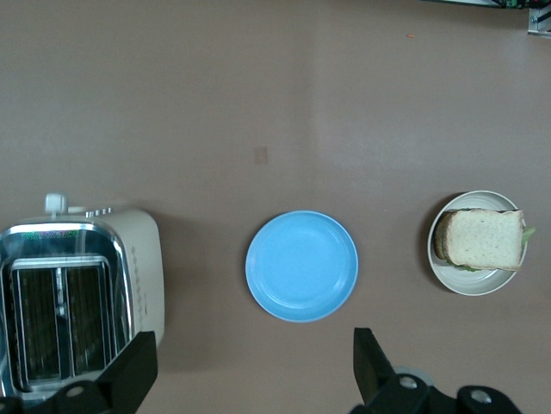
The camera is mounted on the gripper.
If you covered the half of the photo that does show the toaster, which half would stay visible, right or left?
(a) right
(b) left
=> (a) right
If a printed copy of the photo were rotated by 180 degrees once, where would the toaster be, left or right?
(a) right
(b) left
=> (a) right
